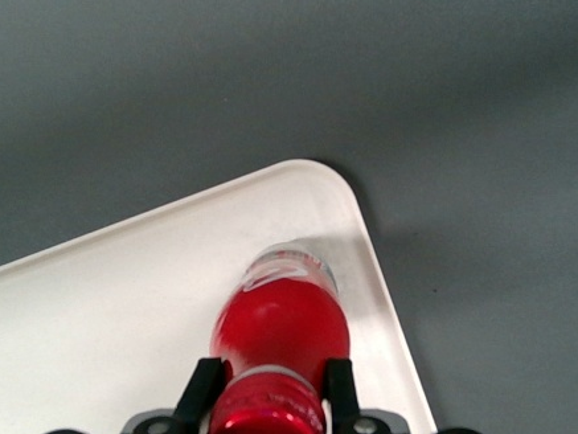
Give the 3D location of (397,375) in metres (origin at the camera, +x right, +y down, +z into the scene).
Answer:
(0.063, 0.091, 0.294)

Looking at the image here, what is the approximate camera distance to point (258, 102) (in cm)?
29.6

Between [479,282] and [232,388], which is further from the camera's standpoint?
[479,282]

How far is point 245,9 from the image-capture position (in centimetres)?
29.4

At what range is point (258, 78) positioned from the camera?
0.29 m

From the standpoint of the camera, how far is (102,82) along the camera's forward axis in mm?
304

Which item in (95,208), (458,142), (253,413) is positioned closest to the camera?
(253,413)

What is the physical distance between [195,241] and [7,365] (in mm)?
142

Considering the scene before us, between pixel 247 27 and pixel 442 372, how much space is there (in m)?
0.23

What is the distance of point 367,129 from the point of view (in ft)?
0.95

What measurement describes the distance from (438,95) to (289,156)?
0.09 m

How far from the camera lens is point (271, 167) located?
292 millimetres

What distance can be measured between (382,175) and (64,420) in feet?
0.80

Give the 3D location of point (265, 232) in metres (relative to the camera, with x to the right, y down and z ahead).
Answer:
(-0.014, 0.009, 0.297)

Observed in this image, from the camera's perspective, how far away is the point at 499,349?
0.29 metres

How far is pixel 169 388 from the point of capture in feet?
1.01

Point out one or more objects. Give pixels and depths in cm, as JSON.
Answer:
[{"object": "tray", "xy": [70, 318], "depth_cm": 31.1}, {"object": "bottle", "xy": [282, 320], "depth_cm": 15.1}]

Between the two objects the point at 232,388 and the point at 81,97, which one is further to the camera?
the point at 81,97
